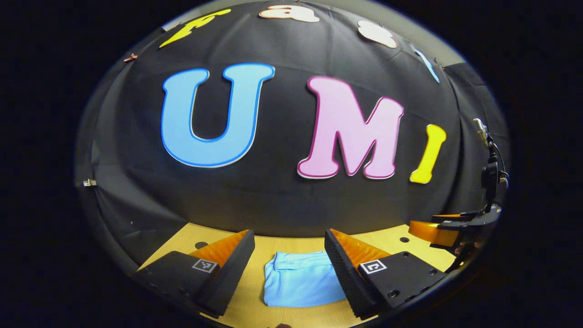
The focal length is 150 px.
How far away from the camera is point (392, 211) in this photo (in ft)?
1.584

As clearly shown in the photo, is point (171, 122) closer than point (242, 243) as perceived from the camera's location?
No

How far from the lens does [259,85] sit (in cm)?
29.7

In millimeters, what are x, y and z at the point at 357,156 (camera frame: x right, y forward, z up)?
(184, 373, 34)

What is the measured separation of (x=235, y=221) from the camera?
440mm

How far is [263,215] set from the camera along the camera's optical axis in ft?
1.415

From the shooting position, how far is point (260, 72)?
0.944ft

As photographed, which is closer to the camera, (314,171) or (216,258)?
(216,258)

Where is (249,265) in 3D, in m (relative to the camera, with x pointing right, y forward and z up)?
(-0.126, 0.334, -0.335)

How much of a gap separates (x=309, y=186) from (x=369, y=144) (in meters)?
0.219

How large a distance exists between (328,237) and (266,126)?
294 mm

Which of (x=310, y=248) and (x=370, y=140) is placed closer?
(x=370, y=140)

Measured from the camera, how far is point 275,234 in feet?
1.574

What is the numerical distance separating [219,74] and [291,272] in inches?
25.66

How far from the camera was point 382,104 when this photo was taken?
0.339 m

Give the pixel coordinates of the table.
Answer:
[291,315]

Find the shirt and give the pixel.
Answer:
[303, 280]

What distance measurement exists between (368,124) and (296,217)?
1.275ft

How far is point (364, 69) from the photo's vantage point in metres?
0.311
